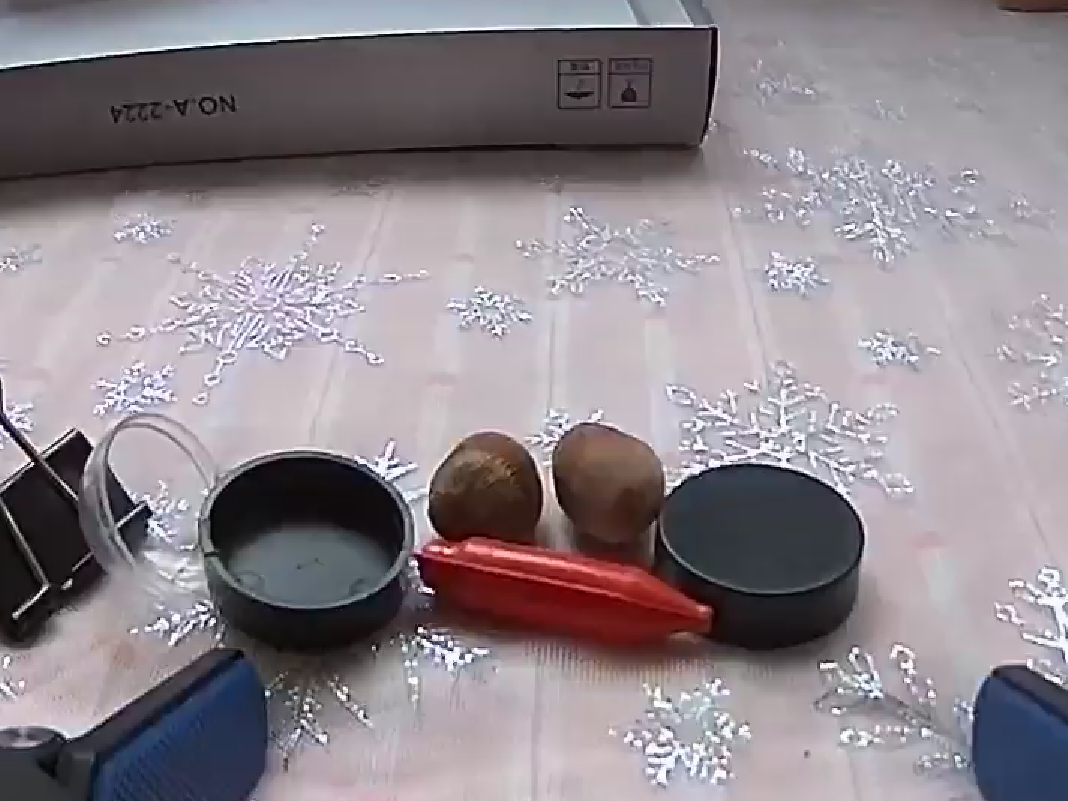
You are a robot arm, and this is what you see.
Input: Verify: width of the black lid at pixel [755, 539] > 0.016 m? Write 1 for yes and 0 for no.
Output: 1
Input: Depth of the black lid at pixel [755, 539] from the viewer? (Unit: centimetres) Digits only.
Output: 17.5
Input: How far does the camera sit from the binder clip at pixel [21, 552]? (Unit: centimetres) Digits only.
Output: 16.1
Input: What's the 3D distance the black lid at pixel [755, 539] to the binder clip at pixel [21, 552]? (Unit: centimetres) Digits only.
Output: 11.9
